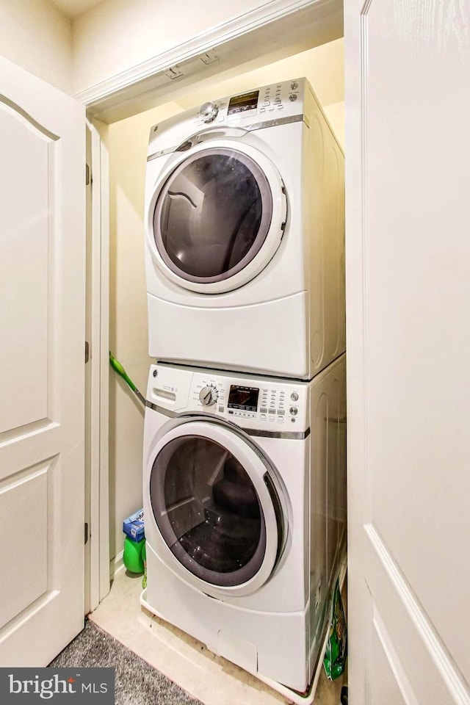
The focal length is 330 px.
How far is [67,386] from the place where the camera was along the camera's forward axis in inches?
50.4

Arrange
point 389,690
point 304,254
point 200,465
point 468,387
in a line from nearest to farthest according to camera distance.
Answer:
point 468,387 < point 389,690 < point 304,254 < point 200,465

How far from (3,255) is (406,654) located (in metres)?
1.39

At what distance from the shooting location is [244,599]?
1159 millimetres

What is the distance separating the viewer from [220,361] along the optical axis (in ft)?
3.90

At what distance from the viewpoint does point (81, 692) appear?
109 cm

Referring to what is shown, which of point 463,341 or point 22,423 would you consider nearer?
point 463,341

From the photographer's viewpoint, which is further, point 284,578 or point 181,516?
point 181,516

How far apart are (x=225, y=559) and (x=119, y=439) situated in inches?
32.9

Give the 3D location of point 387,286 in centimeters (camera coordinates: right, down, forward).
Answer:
(27, -11, 57)

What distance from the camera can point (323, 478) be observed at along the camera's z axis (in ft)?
4.03

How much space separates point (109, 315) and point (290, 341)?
1.00 metres

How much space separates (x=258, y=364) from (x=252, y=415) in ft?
0.57

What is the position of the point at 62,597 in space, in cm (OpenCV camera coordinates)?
(-68, 97, 129)

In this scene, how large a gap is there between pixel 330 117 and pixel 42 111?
1.66m

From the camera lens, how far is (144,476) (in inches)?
52.2

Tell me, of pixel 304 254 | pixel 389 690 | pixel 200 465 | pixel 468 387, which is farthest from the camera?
pixel 200 465

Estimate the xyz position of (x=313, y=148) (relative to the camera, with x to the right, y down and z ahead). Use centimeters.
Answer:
(26, -69, 110)

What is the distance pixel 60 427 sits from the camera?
49.6 inches

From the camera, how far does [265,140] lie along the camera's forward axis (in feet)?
3.49

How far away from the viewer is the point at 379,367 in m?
0.60

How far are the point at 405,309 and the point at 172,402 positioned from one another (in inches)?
37.1

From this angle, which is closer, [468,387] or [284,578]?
[468,387]
